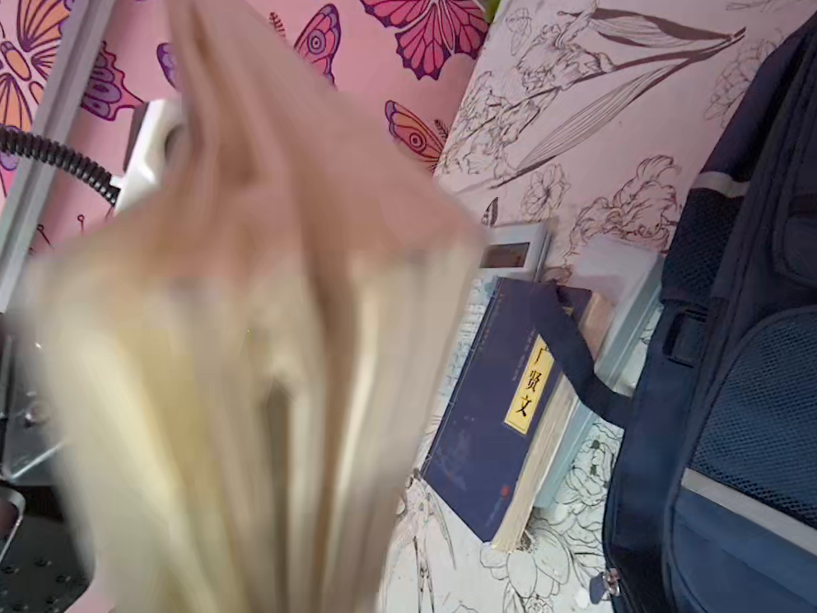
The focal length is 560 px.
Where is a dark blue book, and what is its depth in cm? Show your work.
Pixel: (506, 383)
Edges: (455, 513), (532, 320)
Apparent size = √((532 − 455)² + (513 − 320)²) = 208 px
Actual size ≈ 15.7 cm
Depth = focal length × actual size / apparent size = 560 × 15.7 / 208 = 42.3 cm
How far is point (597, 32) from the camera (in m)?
0.529
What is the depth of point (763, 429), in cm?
26.2
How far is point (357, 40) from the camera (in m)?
0.680
